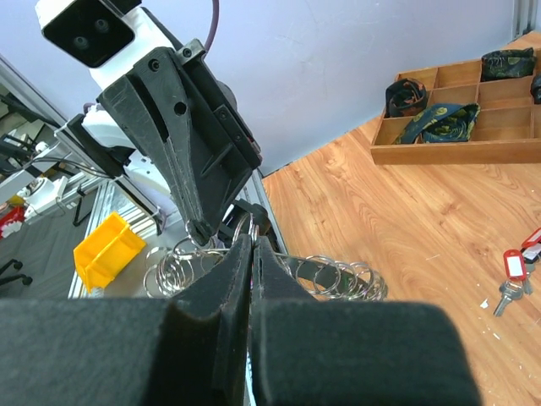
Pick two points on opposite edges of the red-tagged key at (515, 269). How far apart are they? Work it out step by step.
Actual size ≈ 4.3 cm
Edges: (512, 250), (518, 280)
Size in pixels = √((518 − 512)² + (280 − 250)²) = 31 px
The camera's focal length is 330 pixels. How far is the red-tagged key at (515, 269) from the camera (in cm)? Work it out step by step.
Distance = focal length × actual size / size in pixels = 330 × 4.3 / 31 = 45.8 cm
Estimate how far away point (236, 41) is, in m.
0.679
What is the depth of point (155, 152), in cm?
19.6
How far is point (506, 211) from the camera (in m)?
0.502
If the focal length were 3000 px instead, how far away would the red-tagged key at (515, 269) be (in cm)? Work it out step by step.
Distance = focal length × actual size / size in pixels = 3000 × 4.3 / 31 = 416.1 cm
